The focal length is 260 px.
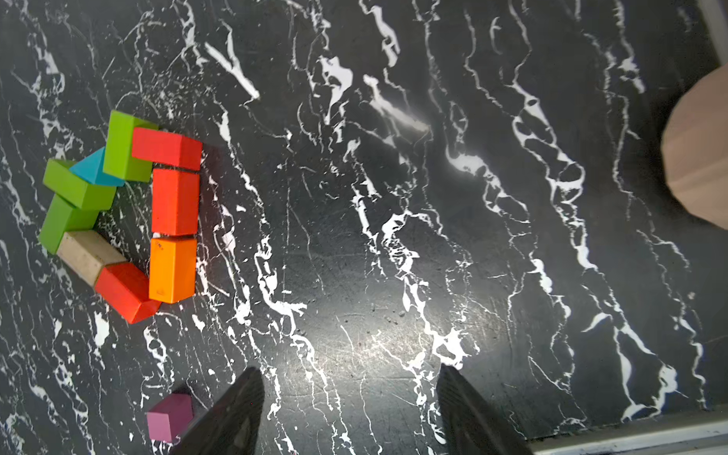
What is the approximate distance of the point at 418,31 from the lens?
9.00 inches

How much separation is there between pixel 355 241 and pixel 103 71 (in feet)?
1.125

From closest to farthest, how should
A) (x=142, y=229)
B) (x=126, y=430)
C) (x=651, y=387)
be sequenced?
(x=651, y=387) < (x=142, y=229) < (x=126, y=430)

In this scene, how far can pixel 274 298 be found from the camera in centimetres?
26.8

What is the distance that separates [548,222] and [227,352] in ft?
1.103

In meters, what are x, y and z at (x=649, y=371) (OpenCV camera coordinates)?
(0.226, 0.106, 0.216)

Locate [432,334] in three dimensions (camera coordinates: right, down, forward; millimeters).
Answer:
(62, 92, 243)

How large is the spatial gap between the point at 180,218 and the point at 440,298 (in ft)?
0.860

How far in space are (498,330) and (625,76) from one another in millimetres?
207

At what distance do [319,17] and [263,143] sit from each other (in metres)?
0.120

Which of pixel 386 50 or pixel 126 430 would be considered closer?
pixel 386 50

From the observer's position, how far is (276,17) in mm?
249

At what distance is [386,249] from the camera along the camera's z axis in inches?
9.65

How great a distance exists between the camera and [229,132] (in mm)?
265

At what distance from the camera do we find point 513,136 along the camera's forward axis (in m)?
0.221

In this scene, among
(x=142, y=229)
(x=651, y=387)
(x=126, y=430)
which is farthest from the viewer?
(x=126, y=430)

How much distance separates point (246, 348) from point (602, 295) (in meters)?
0.332

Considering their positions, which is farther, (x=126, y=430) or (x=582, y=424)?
(x=126, y=430)

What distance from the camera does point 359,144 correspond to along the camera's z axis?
243 mm

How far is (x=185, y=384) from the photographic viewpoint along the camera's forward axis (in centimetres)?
29.4

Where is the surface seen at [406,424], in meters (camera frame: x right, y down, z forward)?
(0.040, 0.177, 0.253)

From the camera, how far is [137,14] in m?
0.275

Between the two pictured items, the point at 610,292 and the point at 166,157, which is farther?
the point at 166,157
